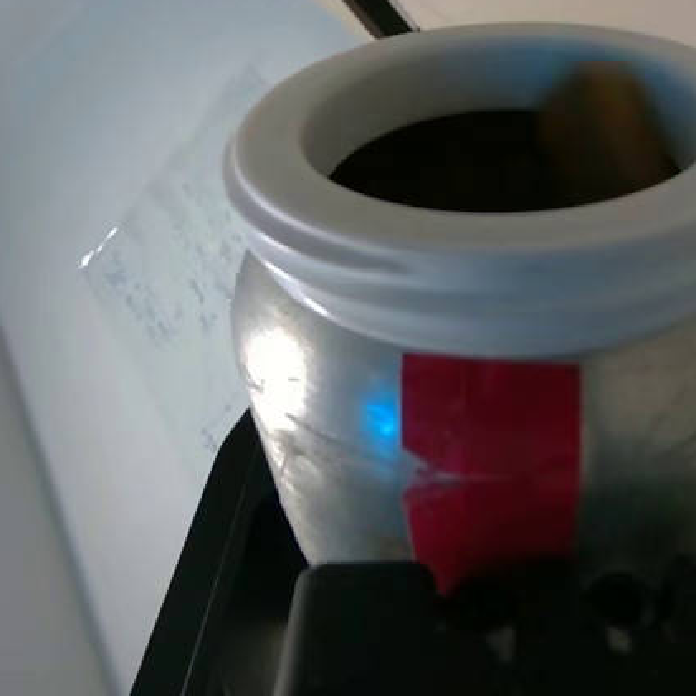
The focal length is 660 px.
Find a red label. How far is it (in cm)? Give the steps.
Position in the image: (491, 424)
Opposite edges: (429, 473), (579, 473)
Apparent span = 579 − 429 = 150 px
True span ≈ 1.4 cm
Depth = focal length × true span / apparent span = 660 × 1.4 / 150 = 6.2 cm
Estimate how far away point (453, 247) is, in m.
0.06
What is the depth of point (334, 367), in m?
0.07
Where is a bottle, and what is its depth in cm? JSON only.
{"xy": [496, 386], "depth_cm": 6.0}
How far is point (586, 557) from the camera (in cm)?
6.5
